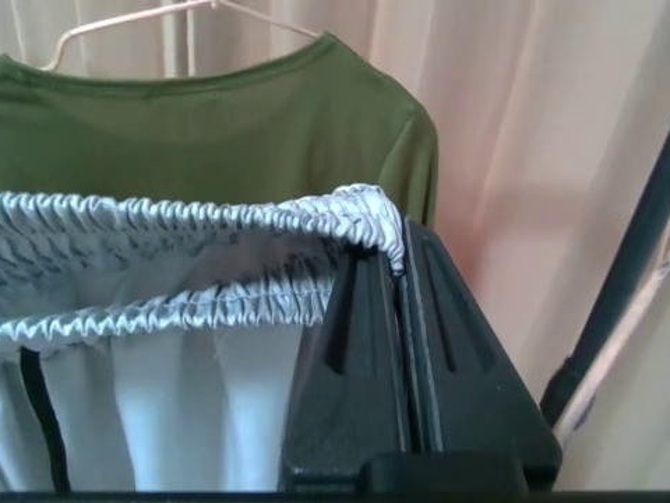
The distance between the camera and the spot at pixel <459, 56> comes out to 43.1 cm.
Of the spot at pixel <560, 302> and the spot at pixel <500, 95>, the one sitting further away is the spot at pixel <560, 302>.
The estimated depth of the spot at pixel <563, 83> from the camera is 41.0 cm.
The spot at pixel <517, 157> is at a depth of 45.5 cm.
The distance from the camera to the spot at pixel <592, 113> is 41.3 cm.
